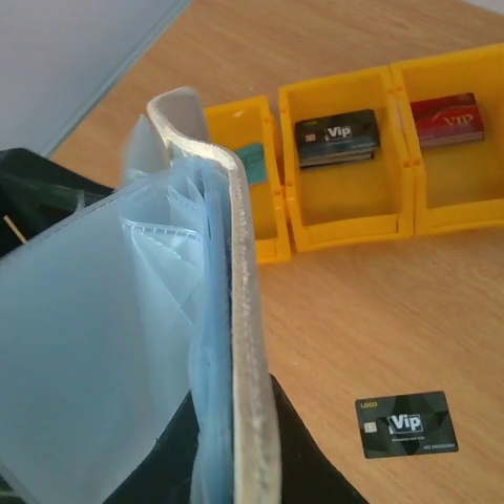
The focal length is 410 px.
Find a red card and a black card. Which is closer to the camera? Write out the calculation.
Red card: at (448, 120), depth ≈ 46.2 cm
Black card: at (411, 424), depth ≈ 39.2 cm
Compare the depths: 39.2 < 46.2
Closer: black card
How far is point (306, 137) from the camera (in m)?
0.495
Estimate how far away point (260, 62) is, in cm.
57.2
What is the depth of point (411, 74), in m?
0.435
